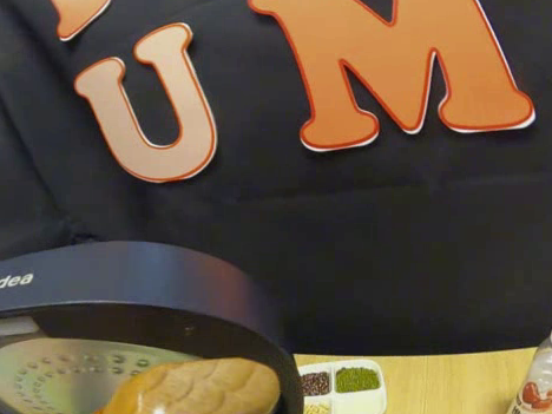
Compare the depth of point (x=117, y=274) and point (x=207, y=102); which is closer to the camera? Going with point (x=117, y=274).
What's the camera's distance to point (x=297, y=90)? Roughly 54.6 cm.
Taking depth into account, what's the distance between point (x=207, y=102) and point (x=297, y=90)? Straight line: 14.9 cm.
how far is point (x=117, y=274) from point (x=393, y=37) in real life Approximately 52.8 cm.
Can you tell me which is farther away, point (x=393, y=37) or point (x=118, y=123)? That's point (x=118, y=123).
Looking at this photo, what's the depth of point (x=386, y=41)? The camera is 48.4 cm from point (x=386, y=41).
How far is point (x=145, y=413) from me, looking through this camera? The camera is 6.8 cm from point (x=145, y=413).
